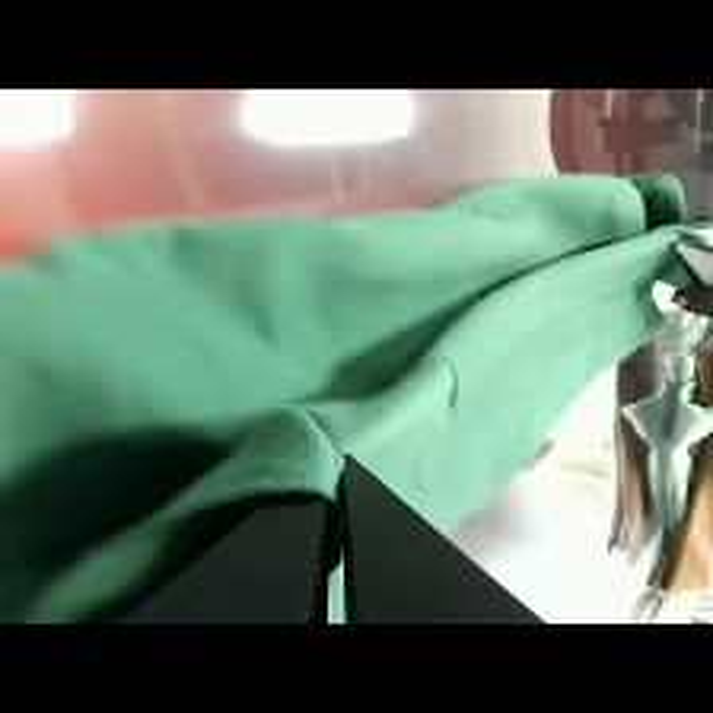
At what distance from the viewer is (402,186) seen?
352 millimetres

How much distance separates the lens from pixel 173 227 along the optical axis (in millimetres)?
244

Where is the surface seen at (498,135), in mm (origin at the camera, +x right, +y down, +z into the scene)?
(92, -130, 425)

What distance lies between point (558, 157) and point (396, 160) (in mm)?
200

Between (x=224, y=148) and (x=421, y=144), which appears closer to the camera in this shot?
(x=224, y=148)

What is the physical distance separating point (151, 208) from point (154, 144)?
0.02 meters

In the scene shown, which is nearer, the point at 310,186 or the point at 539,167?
the point at 310,186

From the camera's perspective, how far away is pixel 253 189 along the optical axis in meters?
0.27

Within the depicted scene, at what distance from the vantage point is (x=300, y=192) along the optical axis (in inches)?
11.62

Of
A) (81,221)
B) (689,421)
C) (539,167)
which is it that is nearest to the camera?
(81,221)

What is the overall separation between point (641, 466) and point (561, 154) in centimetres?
43.1

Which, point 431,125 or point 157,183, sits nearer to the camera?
point 157,183

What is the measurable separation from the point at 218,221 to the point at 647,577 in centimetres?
79.8

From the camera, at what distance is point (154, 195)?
23.9 centimetres

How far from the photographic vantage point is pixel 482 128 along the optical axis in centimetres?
40.9

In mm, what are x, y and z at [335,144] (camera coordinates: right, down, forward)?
(1, -91, 310)

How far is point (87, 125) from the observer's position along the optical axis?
21.7 cm

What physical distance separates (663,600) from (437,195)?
751mm

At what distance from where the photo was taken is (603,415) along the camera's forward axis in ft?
2.23

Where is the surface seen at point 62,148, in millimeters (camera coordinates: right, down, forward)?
(-75, -61, 212)

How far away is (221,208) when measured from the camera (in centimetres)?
26.3

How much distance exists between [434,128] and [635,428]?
507 millimetres

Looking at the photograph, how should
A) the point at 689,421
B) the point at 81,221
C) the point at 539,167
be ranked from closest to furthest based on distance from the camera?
the point at 81,221
the point at 539,167
the point at 689,421
